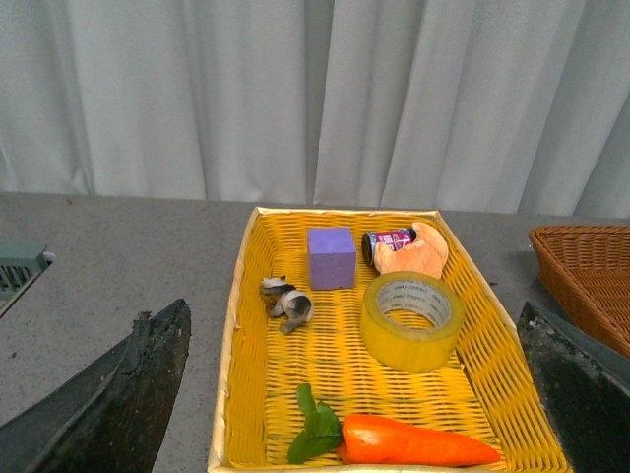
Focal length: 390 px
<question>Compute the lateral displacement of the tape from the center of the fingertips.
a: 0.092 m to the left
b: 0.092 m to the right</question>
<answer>b</answer>
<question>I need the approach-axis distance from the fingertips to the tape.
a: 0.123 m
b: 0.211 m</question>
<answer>b</answer>
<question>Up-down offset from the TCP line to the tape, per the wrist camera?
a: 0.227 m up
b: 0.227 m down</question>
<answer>b</answer>
